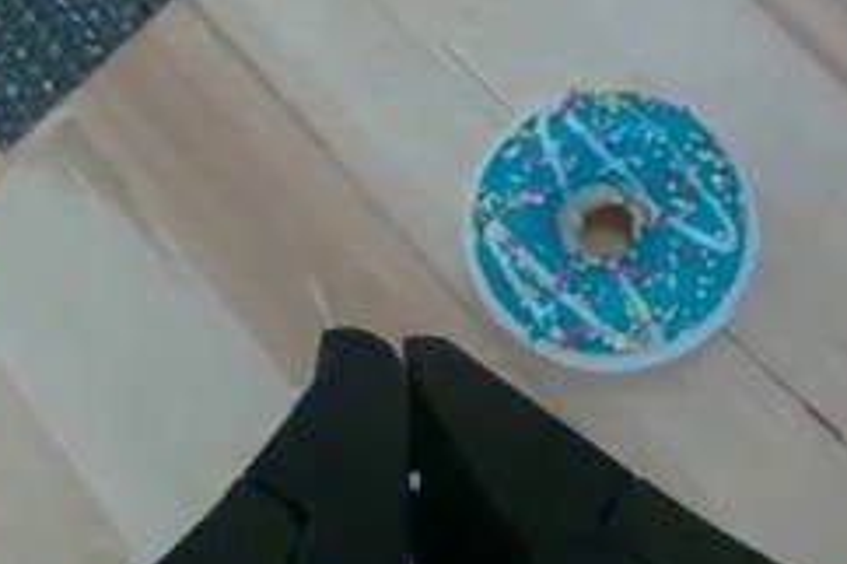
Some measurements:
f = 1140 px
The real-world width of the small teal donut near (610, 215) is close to 5 cm.
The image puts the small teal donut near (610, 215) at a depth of 20 cm.
